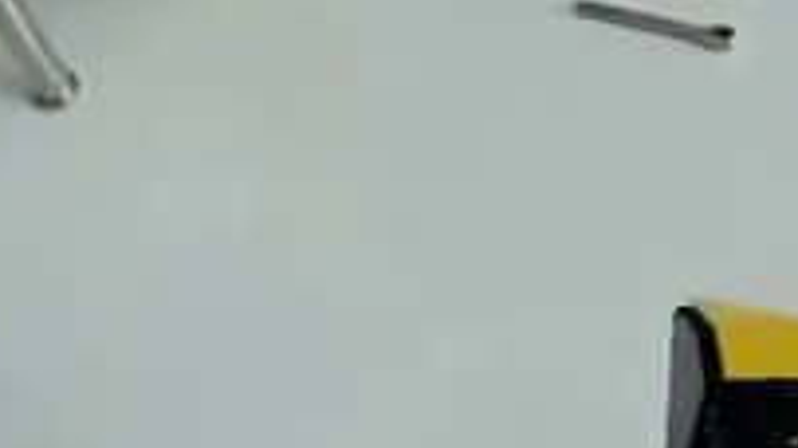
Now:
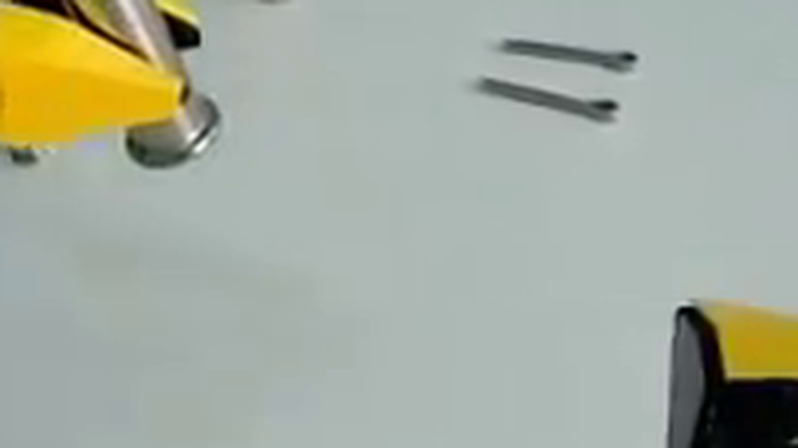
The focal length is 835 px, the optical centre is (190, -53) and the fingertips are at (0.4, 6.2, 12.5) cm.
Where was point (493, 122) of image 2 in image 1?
[589, 49]
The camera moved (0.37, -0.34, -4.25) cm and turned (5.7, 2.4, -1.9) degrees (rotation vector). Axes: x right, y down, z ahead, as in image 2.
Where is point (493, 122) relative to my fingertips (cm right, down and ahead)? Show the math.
Same point in image 1: (589, 49)
Lens distortion: too large to triangulate
Depth by eye ≈ 27.1 cm
Right of the camera ≈ 10.5 cm
Down from the camera ≈ 6.0 cm
From the fingertips = (right, down, depth) - fingertips = (10.5, 6.0, 27.1) - (0.4, 6.2, 12.5) = (10.1, -0.2, 14.6) cm
Between the fingers? no
